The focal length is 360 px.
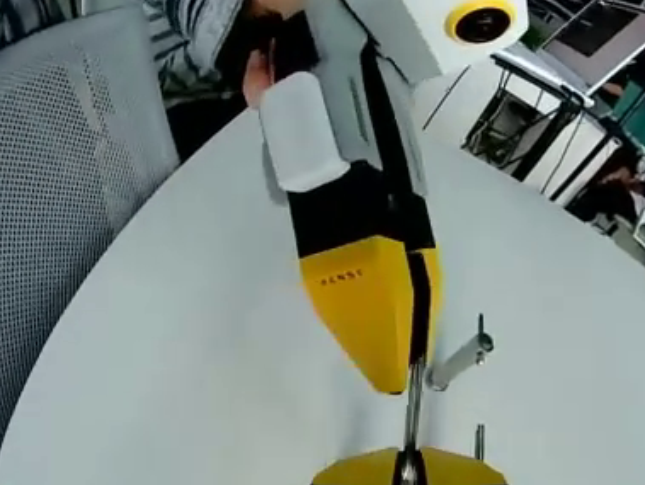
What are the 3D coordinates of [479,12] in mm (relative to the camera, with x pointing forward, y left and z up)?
(104, -52, 89)

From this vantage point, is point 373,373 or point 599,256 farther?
point 599,256

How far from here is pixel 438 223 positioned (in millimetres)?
359

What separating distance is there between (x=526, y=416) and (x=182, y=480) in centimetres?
25.4

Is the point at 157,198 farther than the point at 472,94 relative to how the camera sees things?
No

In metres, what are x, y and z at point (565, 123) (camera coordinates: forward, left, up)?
(0.624, -0.513, 0.285)

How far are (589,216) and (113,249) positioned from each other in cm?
235.2

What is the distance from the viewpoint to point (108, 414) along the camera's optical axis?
162 millimetres

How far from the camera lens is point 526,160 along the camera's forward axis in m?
0.728

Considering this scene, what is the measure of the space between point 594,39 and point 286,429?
77.5 centimetres

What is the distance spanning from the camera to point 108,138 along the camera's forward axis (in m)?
0.243

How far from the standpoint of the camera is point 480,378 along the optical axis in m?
0.242

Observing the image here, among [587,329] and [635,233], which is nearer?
[587,329]

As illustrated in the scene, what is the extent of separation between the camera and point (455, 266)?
321 millimetres

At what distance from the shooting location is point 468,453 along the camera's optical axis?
0.197 meters

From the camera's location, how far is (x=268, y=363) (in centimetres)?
21.3

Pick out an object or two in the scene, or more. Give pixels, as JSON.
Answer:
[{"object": "thin cotter pin", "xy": [412, 405]}]

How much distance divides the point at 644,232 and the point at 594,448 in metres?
2.366
